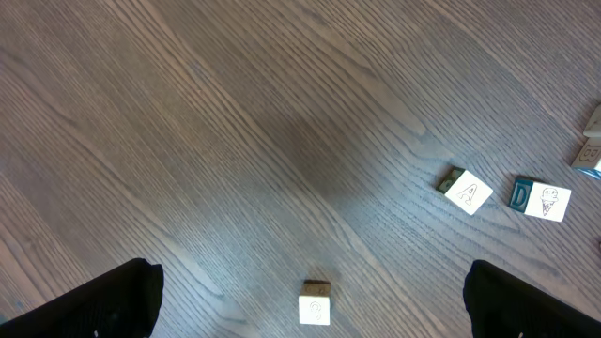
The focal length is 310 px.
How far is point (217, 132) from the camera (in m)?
0.334
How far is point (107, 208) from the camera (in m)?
0.363
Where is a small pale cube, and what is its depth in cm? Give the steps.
Position in the image: (314, 299)
Edges: (298, 303), (328, 304)
Size in pixels = sqrt((328 - 298)^2 + (304 - 303)^2) = 30 px
Actual size ≈ 3.0 cm
Depth = focal length * actual size / size in pixels = 310 * 3.0 / 30 = 31.0 cm
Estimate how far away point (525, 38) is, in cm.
28.3
